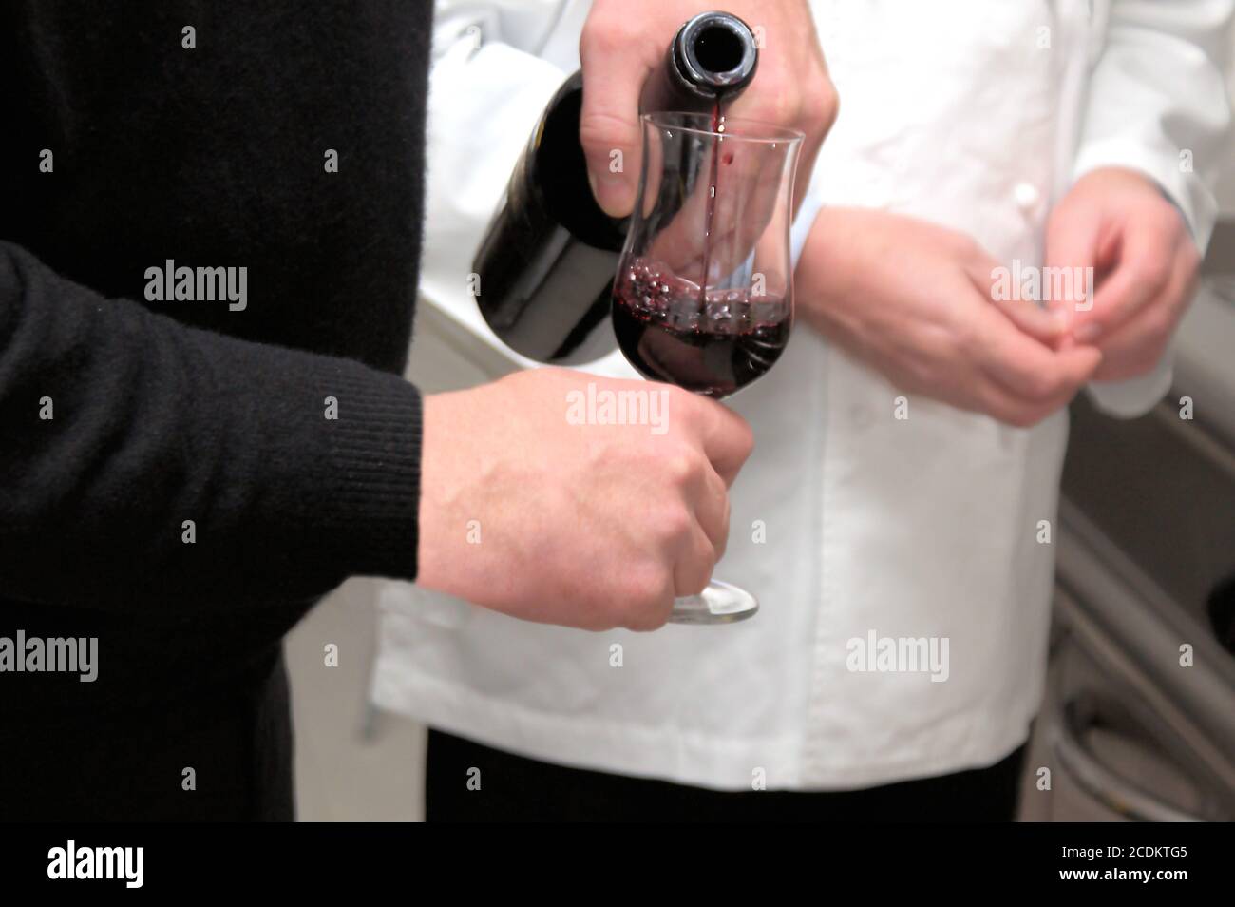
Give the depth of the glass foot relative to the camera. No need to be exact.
approximately 745 millimeters
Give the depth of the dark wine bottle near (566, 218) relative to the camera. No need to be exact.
approximately 783 millimeters
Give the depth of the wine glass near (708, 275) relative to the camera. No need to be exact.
approximately 709 millimeters
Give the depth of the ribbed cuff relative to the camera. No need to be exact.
approximately 624 millimeters
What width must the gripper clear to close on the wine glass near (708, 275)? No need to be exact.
approximately 70 millimeters
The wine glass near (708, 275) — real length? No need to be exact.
approximately 209 millimeters
